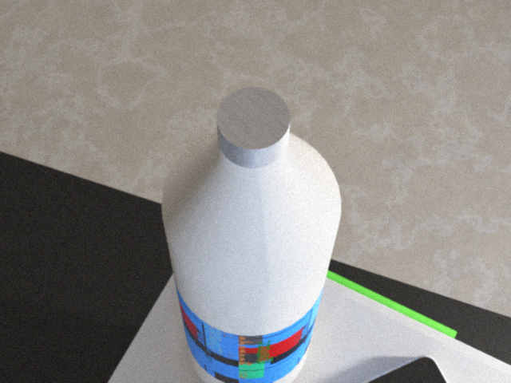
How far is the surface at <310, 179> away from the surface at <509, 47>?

1746 mm.

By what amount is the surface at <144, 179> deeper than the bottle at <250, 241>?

1446 mm.

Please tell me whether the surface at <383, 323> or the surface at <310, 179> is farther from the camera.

The surface at <383, 323>.

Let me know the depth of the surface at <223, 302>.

421 mm.

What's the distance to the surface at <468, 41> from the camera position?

2005 mm.

